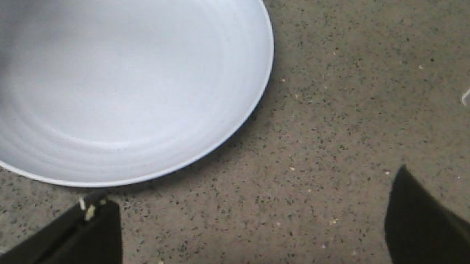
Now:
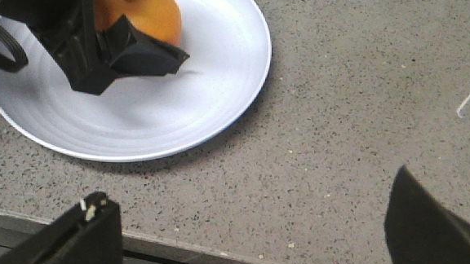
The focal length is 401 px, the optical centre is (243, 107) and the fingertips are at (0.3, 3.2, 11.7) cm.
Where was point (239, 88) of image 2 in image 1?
[236, 93]
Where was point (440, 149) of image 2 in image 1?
[458, 167]
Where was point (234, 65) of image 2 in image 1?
[230, 64]
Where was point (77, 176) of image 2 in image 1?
[46, 197]
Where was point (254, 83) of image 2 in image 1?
[253, 89]
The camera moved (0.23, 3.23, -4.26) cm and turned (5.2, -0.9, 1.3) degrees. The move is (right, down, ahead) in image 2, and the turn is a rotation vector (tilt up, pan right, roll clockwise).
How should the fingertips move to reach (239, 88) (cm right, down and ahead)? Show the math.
Same point in image 1: (236, 93)
Lens distortion: small
Without the rotation = (236, 93) rotated by (-5.2, 0.9, -1.3) degrees = (242, 130)
Shift in y = 130 - 88 = 42 px
Pixels from centre = 130 - 107 = 23 px
Depth = (focal length * move down - pixels from centre * move ahead) / shift = (401 * 3.23 - 23 * (-4.26)) / 42 = (1295.23 - (-97.98)) / 42 = 1393.21 / 42 = 33.2 cm
Right of the camera = (x - centre x) * depth / focal length = (239 - 243) * 33.2 / 401 = -0.3 cm
Down from the camera = (y - centre y) * depth / focal length = (88 - 107) * 33.2 / 401 = -1.6 cm
Offset = (right, down, depth) - fingertips = (-0.3, -1.6, 33.2) - (0.3, 3.2, 11.7) = (-0.6, -4.8, 21.5) cm
Between the fingers? no
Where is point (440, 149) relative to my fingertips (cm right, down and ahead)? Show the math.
Same point in image 1: (458, 167)
Lens distortion: small
Without the rotation = (458, 167) rotated by (-5.2, 0.9, -1.3) degrees = (472, 200)
Shift in y = 200 - 149 = 51 px
Pixels from centre = 200 - 107 = 93 px
Depth = (focal length * move down - pixels from centre * move ahead) / shift = (401 * 3.23 - 93 * (-4.26)) / 51 = (1295.23 - (-396.18)) / 51 = 1691.41 / 51 = 33.2 cm
Right of the camera ~ 16.2 cm
Down from the camera ~ 3.4 cm
Offset = (right, down, depth) - fingertips = (16.2, 3.4, 33.2) - (0.3, 3.2, 11.7) = (15.9, 0.2, 21.5) cm
Between the fingers? no
